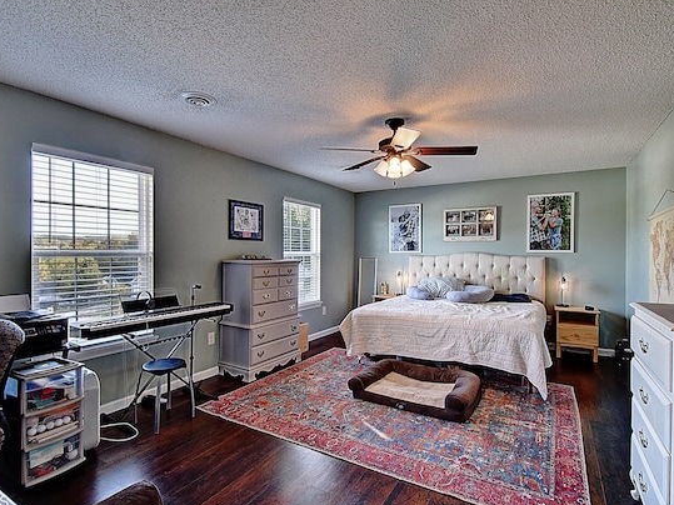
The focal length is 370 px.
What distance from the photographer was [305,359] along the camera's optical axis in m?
4.73

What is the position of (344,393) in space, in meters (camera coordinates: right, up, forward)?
(0.07, -1.37, 3.53)

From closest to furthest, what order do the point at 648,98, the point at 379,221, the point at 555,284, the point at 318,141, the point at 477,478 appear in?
the point at 477,478 → the point at 648,98 → the point at 318,141 → the point at 555,284 → the point at 379,221

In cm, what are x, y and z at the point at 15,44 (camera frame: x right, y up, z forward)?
(-180, 116, 210)

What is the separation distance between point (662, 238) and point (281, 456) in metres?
3.47

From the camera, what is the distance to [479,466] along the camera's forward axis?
91.5 inches

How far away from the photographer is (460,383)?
3302 millimetres

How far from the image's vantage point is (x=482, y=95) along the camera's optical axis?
105 inches

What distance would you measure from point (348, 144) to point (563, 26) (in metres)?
2.31

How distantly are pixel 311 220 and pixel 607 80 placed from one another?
414 cm

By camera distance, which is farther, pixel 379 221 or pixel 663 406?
pixel 379 221

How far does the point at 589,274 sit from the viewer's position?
4.97 meters

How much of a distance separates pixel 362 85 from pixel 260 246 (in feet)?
9.08

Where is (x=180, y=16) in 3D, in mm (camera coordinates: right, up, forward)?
(-769, 1161, 1838)

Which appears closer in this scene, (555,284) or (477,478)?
(477,478)

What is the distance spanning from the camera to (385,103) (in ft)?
9.21

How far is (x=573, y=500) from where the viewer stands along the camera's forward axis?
200cm

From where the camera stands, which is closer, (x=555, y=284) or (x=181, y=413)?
(x=181, y=413)

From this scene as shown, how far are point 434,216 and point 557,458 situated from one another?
422 centimetres

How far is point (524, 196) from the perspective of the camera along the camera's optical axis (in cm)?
541

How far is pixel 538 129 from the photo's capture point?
3.39m

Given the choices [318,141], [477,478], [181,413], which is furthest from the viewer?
[318,141]

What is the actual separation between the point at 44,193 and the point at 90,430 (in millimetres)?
1768
